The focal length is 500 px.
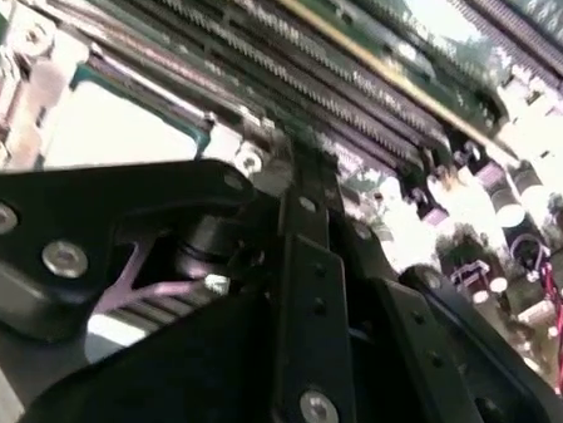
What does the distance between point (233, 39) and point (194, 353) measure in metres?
0.089

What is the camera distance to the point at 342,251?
0.115 metres

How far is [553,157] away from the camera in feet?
0.503

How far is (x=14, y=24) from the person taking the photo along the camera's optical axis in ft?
0.422

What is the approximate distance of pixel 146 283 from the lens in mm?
101

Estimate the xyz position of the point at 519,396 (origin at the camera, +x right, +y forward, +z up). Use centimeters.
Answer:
(4.4, 9.4, -3.4)

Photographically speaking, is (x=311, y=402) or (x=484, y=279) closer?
(x=311, y=402)

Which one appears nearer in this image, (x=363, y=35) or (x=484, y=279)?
(x=363, y=35)

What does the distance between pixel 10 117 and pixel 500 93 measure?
0.468ft

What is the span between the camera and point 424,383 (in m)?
0.076

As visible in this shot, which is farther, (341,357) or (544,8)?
(544,8)

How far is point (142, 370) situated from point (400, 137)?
0.108 meters

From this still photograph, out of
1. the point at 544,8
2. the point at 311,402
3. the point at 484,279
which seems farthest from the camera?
the point at 484,279

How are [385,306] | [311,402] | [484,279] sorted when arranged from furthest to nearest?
[484,279], [385,306], [311,402]

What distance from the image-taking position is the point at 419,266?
0.122 meters

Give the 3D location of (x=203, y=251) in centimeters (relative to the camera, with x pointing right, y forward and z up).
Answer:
(-1.8, 11.2, -0.9)

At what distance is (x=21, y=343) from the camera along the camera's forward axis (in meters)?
0.069

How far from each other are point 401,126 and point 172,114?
0.067m

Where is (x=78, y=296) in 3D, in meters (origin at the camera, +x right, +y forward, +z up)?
(-0.028, 0.068, -0.012)

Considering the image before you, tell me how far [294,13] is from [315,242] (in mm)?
62

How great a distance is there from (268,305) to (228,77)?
77 millimetres

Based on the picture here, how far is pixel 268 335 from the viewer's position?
0.076 meters

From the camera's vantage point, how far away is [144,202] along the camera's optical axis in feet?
0.302
